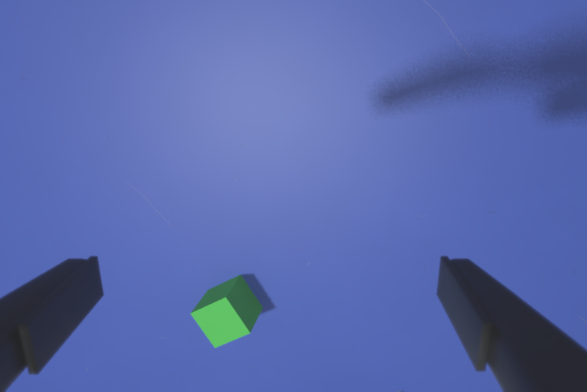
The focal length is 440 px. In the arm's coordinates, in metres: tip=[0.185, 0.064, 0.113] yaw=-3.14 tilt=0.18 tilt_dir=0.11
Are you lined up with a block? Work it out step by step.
Block: at (227, 311)
Spot straight below the gripper: (344, 136)
Error right in the image ≈ -0.075 m
Error up in the image ≈ -0.121 m
Image right, in the arm's axes = (cos(yaw), sin(yaw)) = (cos(-3.14), sin(-3.14)) = (-1.000, -0.002)
Image up, in the arm's axes = (-sin(yaw), cos(yaw)) = (0.002, -1.000)
Move = error right * image right + error up * image up = -0.075 * (-1.000, -0.002) + (-0.121) * (0.002, -1.000) = (0.075, 0.121) m
Target = tip + move = (0.185, 0.064) + (0.075, 0.121) = (0.260, 0.185) m
Length of the move = sqrt(0.075^2 + 0.121^2) = 0.142 m
Lined up (within 0.02 m)? 0.142 >= 0.02, so no
